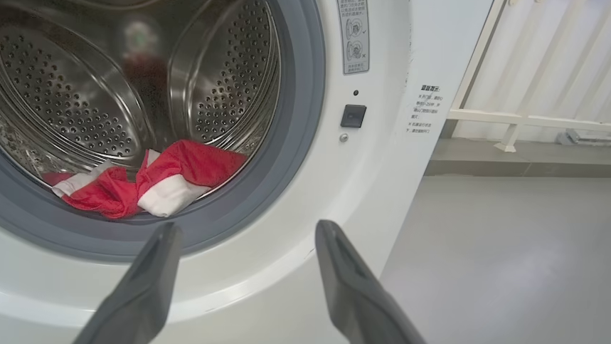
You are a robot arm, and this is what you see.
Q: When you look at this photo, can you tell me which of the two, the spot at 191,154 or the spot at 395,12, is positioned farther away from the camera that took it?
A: The spot at 191,154.
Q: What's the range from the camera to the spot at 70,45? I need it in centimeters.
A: 54.3cm.
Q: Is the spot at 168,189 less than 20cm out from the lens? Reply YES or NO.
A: NO.
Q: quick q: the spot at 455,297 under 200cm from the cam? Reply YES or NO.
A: YES.
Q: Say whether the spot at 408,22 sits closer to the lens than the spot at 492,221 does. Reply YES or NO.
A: YES.
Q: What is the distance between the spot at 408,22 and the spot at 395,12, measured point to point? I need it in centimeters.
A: 1.4cm.
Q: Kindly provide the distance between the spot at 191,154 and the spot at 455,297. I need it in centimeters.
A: 76.5cm.
